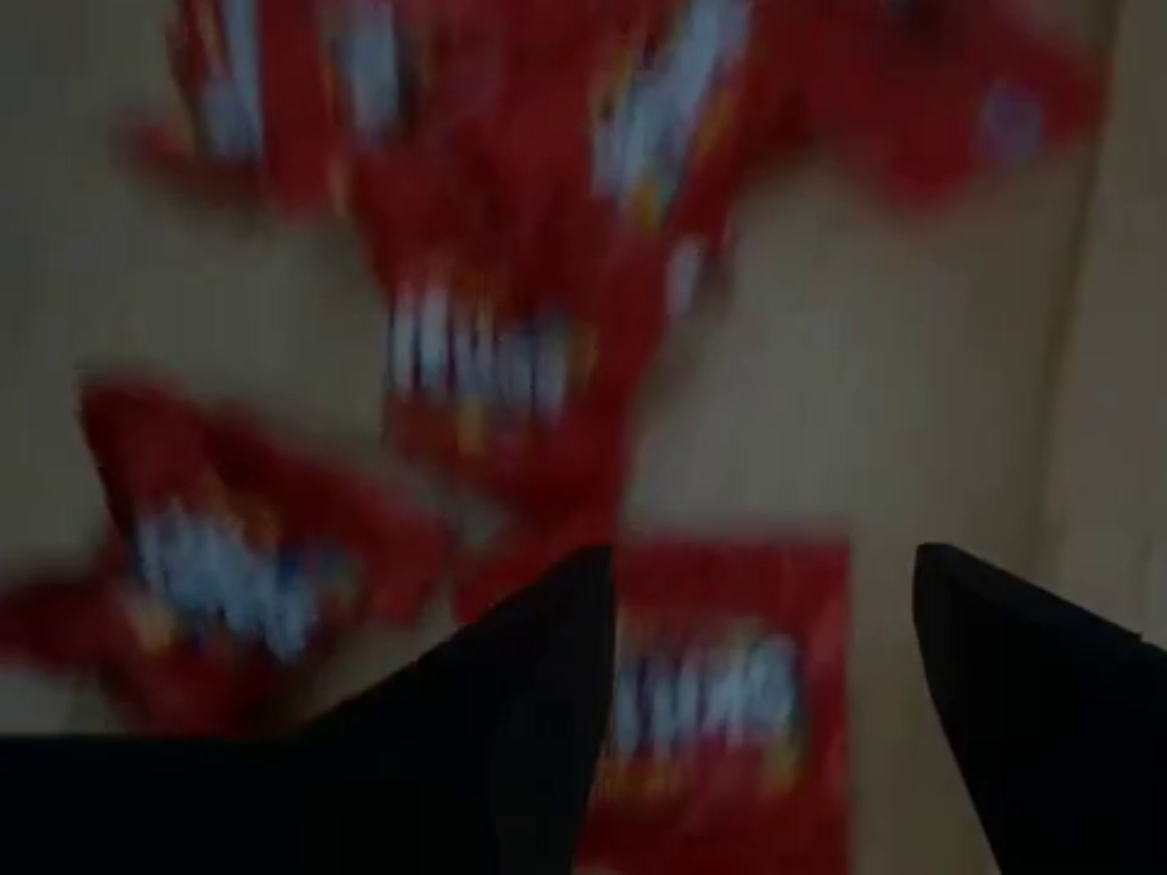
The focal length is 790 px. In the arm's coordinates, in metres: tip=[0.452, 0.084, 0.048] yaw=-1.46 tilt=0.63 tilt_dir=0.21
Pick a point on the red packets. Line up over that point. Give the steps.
Red packets: at (728, 669)
Where the gripper would land: (768, 602)
Gap right in the image ≈ -0.008 m
Gap up in the image ≈ -0.013 m
Image right, in the arm's axes = (cos(yaw), sin(yaw)) = (cos(-1.46), sin(-1.46)) = (0.111, -0.994)
Image up, in the arm's axes = (-sin(yaw), cos(yaw)) = (0.994, 0.111)
Move = gap right × image right + gap up × image up = -0.008 × (0.111, -0.994) + (-0.013) × (0.994, 0.111) = (-0.014, 0.007) m
New position = tip + move = (0.452, 0.084) + (-0.014, 0.007) = (0.438, 0.091) m
Length of the move = √((-0.014)² + 0.007²) = 0.016 m
Lined up before the move (within 0.02 m)? 0.016 < 0.02, so yes
